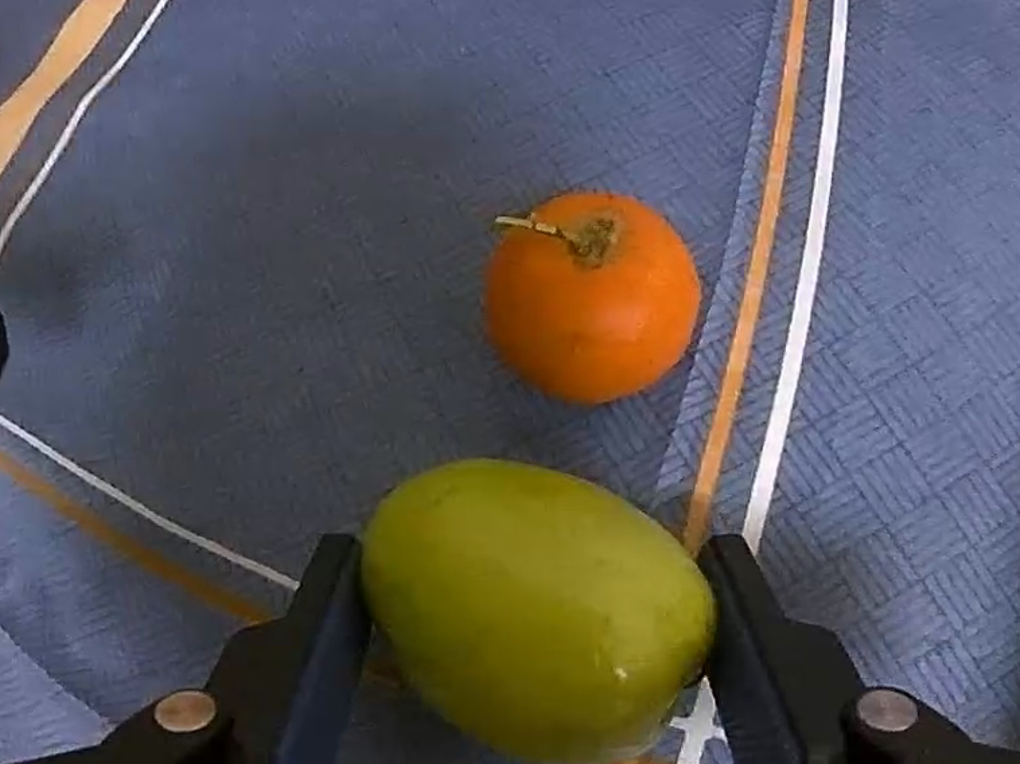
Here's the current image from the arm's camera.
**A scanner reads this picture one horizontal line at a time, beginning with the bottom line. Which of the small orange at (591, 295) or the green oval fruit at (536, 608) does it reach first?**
The green oval fruit.

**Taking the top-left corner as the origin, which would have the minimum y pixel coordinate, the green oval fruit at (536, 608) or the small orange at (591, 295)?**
The small orange.

